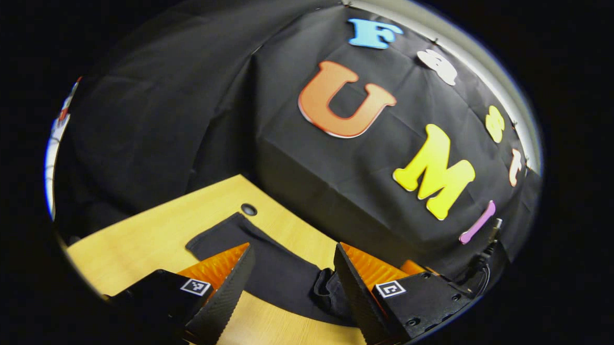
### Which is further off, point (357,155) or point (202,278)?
Point (357,155)

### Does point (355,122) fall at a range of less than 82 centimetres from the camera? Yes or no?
Yes

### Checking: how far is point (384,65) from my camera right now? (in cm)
44.1 centimetres

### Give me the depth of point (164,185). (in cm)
52.5 centimetres

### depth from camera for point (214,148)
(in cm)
60.5 centimetres

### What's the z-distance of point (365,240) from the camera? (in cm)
56.4 centimetres

